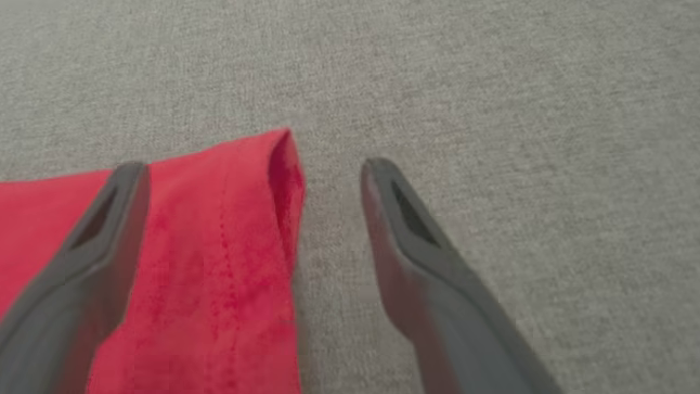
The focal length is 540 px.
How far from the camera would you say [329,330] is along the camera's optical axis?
124 mm

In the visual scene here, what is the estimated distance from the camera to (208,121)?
167mm

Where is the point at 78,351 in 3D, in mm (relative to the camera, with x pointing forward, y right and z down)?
(72, -39, 22)

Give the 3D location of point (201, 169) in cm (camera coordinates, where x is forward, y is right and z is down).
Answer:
(14.6, -4.2, -0.8)

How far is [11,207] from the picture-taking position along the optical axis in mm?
152

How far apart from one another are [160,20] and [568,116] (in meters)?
0.16

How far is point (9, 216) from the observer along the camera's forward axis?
0.491ft

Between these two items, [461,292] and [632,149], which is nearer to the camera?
[461,292]

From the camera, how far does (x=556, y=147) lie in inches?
5.86

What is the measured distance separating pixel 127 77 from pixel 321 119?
80 millimetres

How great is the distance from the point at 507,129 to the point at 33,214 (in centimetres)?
14.0

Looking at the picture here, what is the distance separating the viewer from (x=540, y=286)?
12.7cm

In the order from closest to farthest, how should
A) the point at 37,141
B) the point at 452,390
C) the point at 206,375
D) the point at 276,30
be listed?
the point at 452,390, the point at 206,375, the point at 37,141, the point at 276,30

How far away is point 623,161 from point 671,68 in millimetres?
41

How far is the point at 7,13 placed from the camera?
0.796 ft

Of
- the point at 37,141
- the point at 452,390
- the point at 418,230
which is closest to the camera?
the point at 452,390

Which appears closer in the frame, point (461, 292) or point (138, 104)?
point (461, 292)

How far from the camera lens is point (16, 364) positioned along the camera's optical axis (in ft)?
0.21

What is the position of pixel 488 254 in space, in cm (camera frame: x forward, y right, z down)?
(13.2, 3.2, 1.3)

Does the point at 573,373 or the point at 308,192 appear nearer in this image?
the point at 573,373

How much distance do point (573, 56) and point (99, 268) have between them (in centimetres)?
15.0

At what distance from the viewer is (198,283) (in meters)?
0.13
